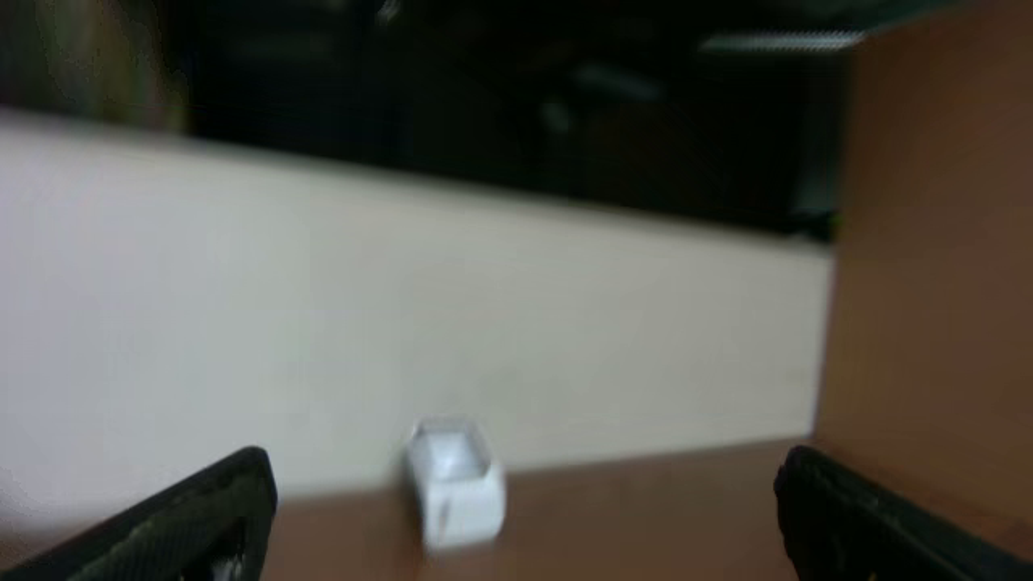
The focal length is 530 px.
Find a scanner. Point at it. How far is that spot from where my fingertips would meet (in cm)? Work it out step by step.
Where the fingertips would meet: at (514, 476), depth ≈ 9.5 cm
Scanner: at (454, 483), depth ≈ 53.8 cm
Forward = object depth − fingertip depth = 53.8 − 9.5 = 44.3 cm
Right of the fingertips ≈ -6.6 cm
Down from the fingertips ≈ 16.4 cm
Total distance = √(forward² + right² + down²) = √(44.3² + (-6.6)² + 16.4²) = 47.7 cm
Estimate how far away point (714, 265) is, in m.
0.870
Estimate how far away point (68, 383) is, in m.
0.494
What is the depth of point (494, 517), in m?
0.562
